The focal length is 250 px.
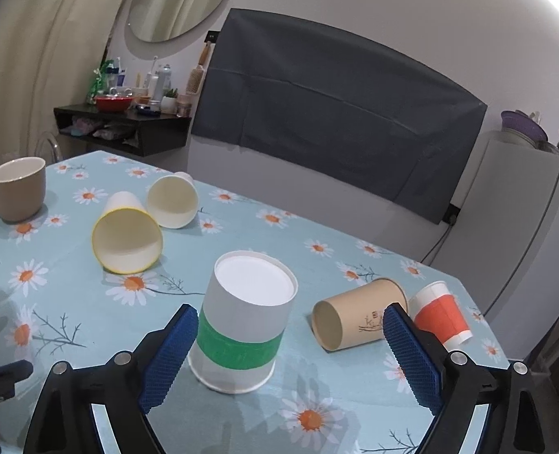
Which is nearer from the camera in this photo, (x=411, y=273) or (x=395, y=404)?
(x=395, y=404)

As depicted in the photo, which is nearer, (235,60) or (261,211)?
(261,211)

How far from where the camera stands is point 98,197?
0.328 metres

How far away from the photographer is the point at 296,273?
0.327 meters

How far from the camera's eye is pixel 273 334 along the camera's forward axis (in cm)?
14.5

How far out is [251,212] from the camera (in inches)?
17.87

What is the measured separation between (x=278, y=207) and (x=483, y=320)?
852 millimetres

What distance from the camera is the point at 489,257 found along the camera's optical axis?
0.641 metres

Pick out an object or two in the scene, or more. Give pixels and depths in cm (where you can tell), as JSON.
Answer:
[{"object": "tan paper cup", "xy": [355, 320], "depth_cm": 20.5}, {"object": "green band", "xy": [240, 350]}]

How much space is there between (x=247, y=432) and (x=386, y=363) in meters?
0.167

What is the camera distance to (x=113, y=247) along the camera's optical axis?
8.61 inches

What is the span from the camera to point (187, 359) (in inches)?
6.67

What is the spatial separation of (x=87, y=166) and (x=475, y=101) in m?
1.340

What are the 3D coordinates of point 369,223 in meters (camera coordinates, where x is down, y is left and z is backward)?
(-0.015, -0.378, -1.007)

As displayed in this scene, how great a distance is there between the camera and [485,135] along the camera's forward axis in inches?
29.98

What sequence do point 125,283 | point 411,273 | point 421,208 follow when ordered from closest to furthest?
point 125,283, point 411,273, point 421,208

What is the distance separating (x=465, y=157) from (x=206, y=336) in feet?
3.725

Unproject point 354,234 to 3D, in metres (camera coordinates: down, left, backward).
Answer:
(0.031, -0.318, -1.036)
